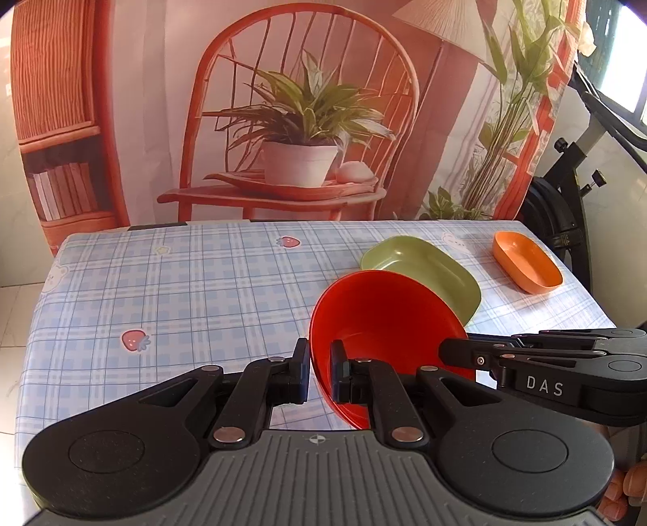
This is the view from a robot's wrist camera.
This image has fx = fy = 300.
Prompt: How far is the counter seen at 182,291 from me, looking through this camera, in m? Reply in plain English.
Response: Measured from the camera, the counter seen at 182,291 is 0.304 m away.

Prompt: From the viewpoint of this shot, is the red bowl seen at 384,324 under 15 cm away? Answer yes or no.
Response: no

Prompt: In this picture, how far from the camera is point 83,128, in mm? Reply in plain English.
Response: The z-distance from the camera to point 83,128 is 360 mm.

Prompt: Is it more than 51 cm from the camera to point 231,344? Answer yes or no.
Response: no

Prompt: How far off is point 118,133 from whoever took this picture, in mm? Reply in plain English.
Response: The estimated depth of point 118,133 from the camera is 398 mm.

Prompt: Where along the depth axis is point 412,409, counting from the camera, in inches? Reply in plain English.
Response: The range from the camera to point 412,409 is 2.7 in.

